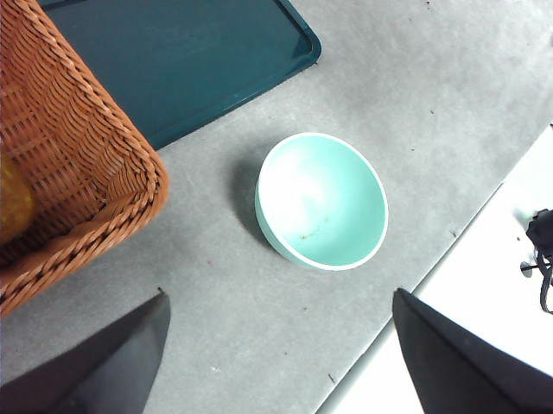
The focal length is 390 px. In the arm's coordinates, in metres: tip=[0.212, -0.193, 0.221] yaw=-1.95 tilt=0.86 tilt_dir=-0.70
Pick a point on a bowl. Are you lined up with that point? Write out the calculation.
Bowl: pixel (321, 201)
Spot straight below the gripper: (192, 356)
Gap right in the picture ≈ 0.111 m
Gap up in the picture ≈ 0.145 m
Picture right, in the arm's axes = (cos(yaw), sin(yaw)) = (cos(-1.95), sin(-1.95)) = (-0.370, -0.929)
Picture up, in the arm's axes = (-sin(yaw), cos(yaw)) = (0.929, -0.370)
Move = gap right × picture right + gap up × picture up = 0.111 × (-0.370, -0.929) + 0.145 × (0.929, -0.370) = (0.094, -0.157) m
Target = tip + move = (0.212, -0.193) + (0.094, -0.157) = (0.306, -0.350) m
Distance to move = √(0.094² + (-0.157)²) = 0.183 m
Lined up (within 0.02 m)? 0.183 ≥ 0.02, so no
